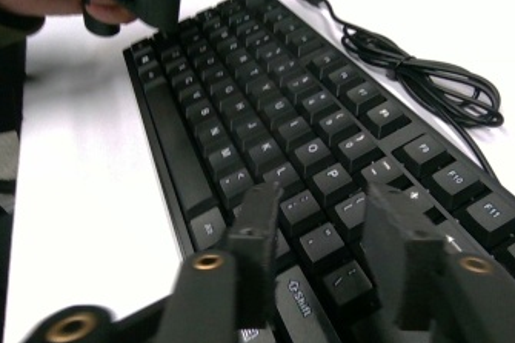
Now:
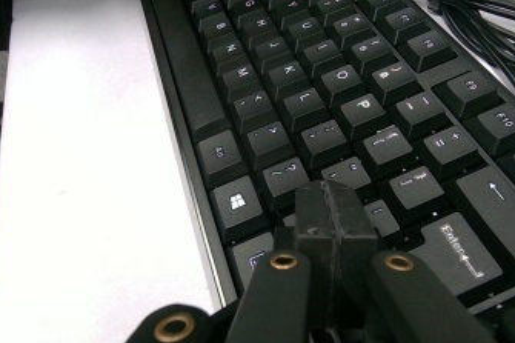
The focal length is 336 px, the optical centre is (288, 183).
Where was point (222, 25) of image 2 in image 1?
[206, 110]
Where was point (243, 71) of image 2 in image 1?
[226, 151]
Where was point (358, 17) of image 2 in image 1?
[324, 94]
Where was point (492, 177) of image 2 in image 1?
[450, 232]
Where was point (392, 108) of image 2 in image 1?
[358, 174]
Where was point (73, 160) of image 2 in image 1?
[78, 245]
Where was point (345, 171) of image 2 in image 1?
[320, 237]
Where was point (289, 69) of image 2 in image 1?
[266, 147]
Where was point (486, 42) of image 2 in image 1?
[438, 103]
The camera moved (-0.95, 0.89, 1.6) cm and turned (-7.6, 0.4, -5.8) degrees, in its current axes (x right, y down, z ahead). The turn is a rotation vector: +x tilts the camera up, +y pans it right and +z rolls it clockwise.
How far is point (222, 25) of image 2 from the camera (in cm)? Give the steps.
Match in image 1: (206, 110)
Lens distortion: small
With the camera's turn undone = (206, 110) rotated by (7.6, -0.4, 5.8) degrees = (211, 53)
Shift in y = 53 - 25 = 28 px
Pixels from centre = 53 - 183 = -130 px
Depth = (focal length × move down - pixels from centre × move ahead) / shift = (336 × 0.89 - (-130) × 1.6) / 28 = (299.04 - (-208)) / 28 = 507.04 / 28 = 18.1 cm
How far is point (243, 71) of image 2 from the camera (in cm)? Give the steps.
Match in image 1: (226, 151)
Lens distortion: small
With the camera's turn undone = (226, 151) rotated by (7.6, -0.4, 5.8) degrees = (228, 99)
Shift in y = 99 - 71 = 28 px
Pixels from centre = 99 - 183 = -84 px
Depth = (focal length × move down - pixels from centre × move ahead) / shift = (336 × 0.89 - (-84) × 1.6) / 28 = (299.04 - (-134.4)) / 28 = 433.44 / 28 = 15.5 cm
